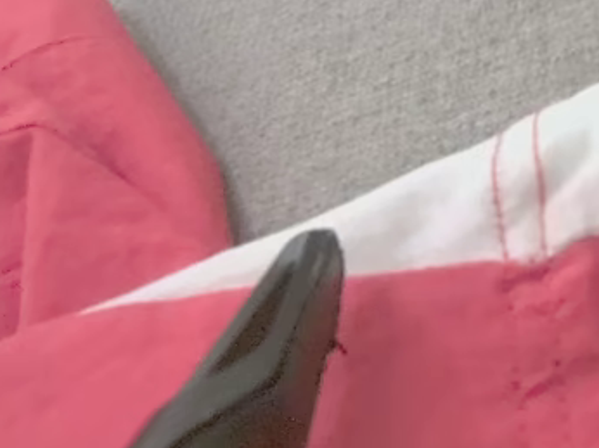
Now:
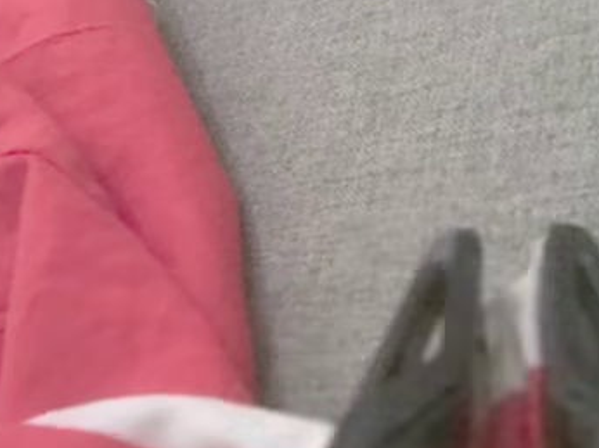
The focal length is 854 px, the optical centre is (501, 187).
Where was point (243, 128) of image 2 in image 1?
[218, 114]
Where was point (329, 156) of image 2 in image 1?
[298, 118]
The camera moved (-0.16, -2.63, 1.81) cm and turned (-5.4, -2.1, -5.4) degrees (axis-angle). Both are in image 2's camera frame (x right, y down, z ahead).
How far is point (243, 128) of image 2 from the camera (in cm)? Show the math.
Same point in image 1: (218, 114)
Lens distortion: small
Corrected for the turn = (218, 114) rotated by (5.4, 2.1, 5.4) degrees = (261, 8)
Shift in y = 8 − 128 = -120 px
Pixels from centre = 8 − 187 = -179 px
Depth = (focal length × move down − pixels from centre × move ahead) ÷ shift = (854 × (-2.63) − (-179) × 1.81) ÷ (-120) = (-2246.02 − (-323.99)) ÷ (-120) = -1922.03 ÷ (-120) = 16.0 cm
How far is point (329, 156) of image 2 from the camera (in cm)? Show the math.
Same point in image 1: (298, 118)
Lens distortion: small
Corrected for the turn = (298, 118) rotated by (5.4, 2.1, 5.4) degrees = (340, 20)
Shift in y = 20 − 156 = -136 px
Pixels from centre = 20 − 187 = -167 px
Depth = (focal length × move down − pixels from centre × move ahead) ÷ shift = (854 × (-2.63) − (-167) × 1.81) ÷ (-136) = (-2246.02 − (-302.27)) ÷ (-136) = -1943.75 ÷ (-136) = 14.3 cm
